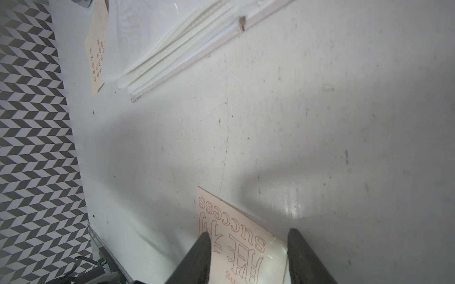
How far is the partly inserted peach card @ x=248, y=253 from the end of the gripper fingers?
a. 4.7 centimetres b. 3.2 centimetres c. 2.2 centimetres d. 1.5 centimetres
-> b. 3.2 centimetres
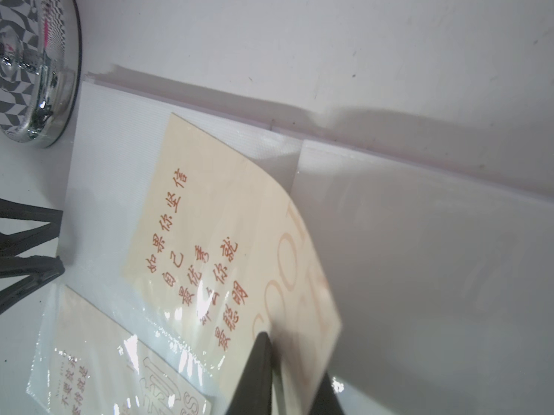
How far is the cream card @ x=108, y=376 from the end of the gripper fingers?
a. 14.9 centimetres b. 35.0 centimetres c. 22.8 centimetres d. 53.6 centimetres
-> a. 14.9 centimetres
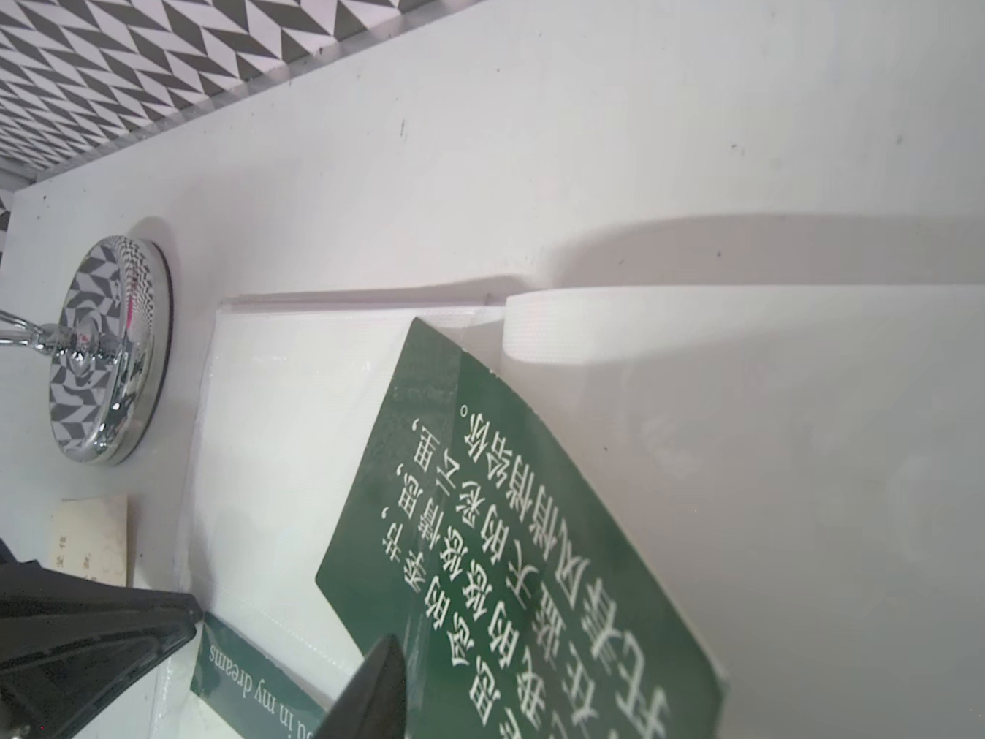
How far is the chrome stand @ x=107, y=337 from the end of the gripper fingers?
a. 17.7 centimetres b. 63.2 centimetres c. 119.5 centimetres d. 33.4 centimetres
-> d. 33.4 centimetres
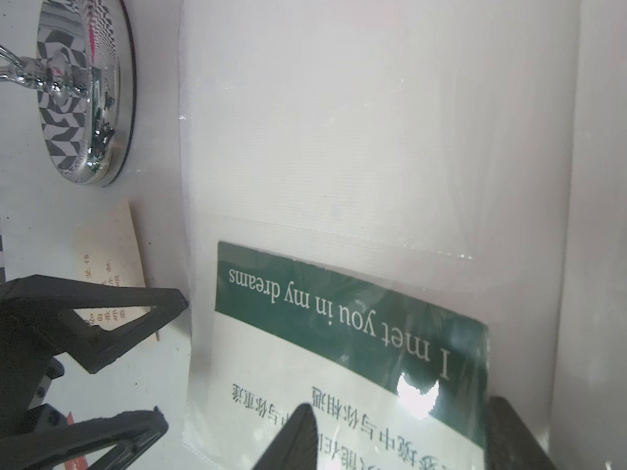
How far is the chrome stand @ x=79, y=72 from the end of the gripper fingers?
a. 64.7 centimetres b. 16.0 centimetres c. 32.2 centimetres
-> c. 32.2 centimetres
